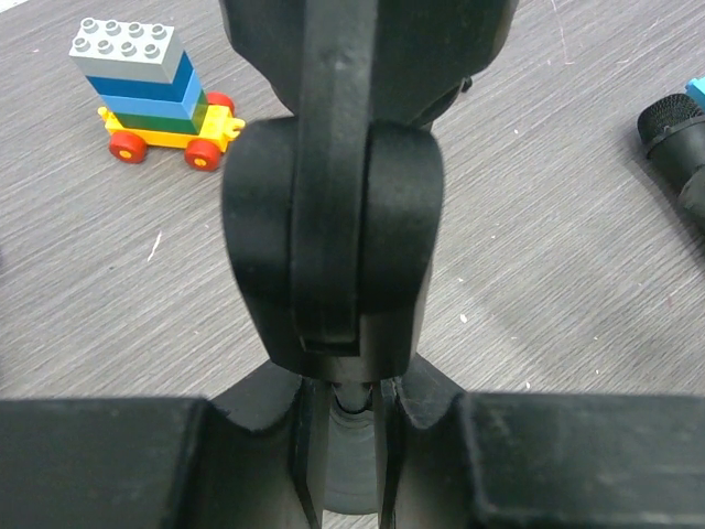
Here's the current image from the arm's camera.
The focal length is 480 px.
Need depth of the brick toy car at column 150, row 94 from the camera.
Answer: 0.335 m.
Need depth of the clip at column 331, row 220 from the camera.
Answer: 0.054 m.
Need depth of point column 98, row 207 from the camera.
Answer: 0.383 m.
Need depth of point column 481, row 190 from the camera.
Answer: 0.379 m.
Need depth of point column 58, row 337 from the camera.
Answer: 0.343 m.
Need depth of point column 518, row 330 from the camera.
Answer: 0.335 m.
